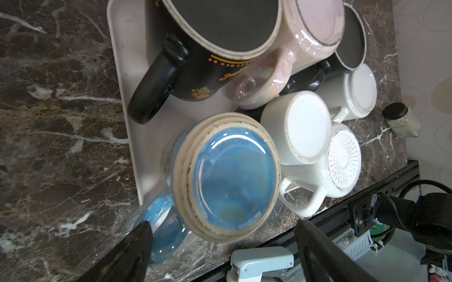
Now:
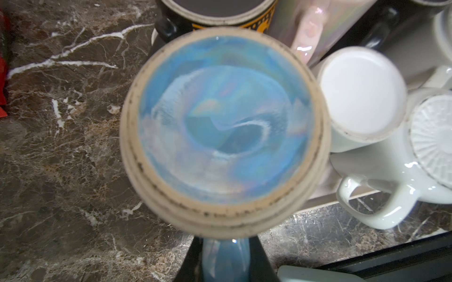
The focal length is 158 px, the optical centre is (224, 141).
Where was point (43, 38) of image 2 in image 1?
out of view
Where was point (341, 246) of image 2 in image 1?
[274, 227]
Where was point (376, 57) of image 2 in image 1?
[320, 101]
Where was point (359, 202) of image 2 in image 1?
[287, 194]
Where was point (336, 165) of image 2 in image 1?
hidden
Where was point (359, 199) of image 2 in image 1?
[288, 192]
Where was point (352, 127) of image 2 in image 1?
[302, 152]
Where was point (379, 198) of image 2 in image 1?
[299, 190]
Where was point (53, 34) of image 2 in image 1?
out of view
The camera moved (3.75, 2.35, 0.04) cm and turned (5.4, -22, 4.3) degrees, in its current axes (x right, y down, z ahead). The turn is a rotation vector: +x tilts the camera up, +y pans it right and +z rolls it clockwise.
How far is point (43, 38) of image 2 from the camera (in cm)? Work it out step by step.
Same point in image 1: out of view, so can't triangulate
Estimated depth ≈ 21.9 cm
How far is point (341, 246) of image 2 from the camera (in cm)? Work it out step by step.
Same point in image 1: (274, 227)
Lens distortion: small, but non-square pixels can throw off triangulation
Estimated depth ≈ 19.8 cm
